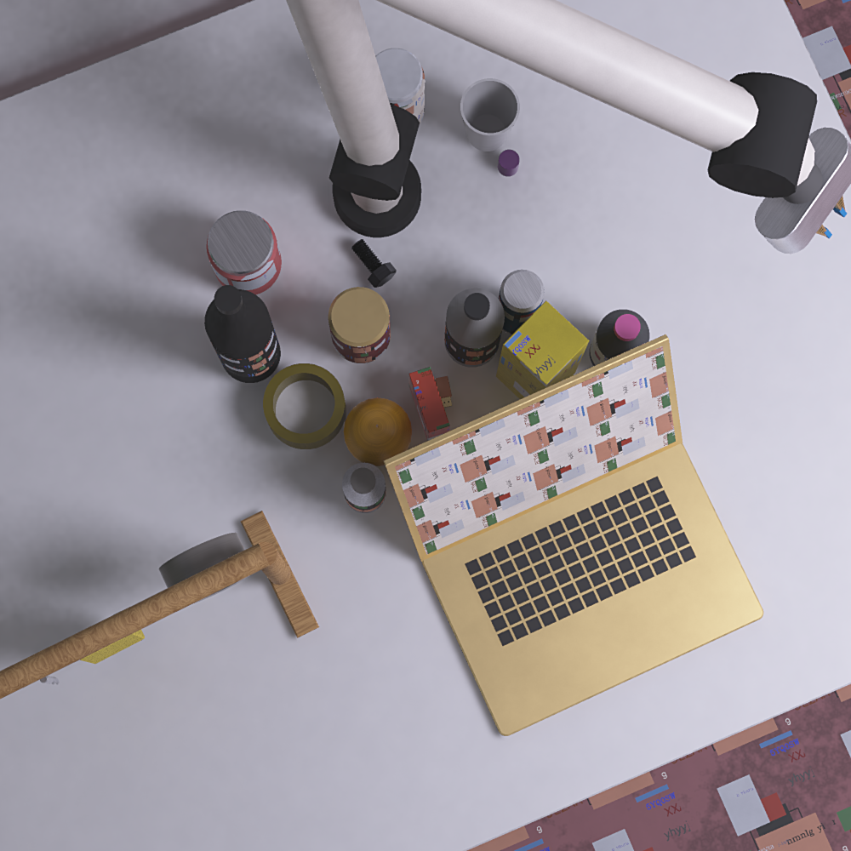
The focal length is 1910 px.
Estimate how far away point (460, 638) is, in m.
2.329
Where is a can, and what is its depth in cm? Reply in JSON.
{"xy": [359, 324], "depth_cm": 229.2}
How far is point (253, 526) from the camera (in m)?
2.350
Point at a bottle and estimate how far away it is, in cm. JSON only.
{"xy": [473, 327], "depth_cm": 223.9}
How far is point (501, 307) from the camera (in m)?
2.267
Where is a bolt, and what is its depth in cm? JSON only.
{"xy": [374, 265], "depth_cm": 239.5}
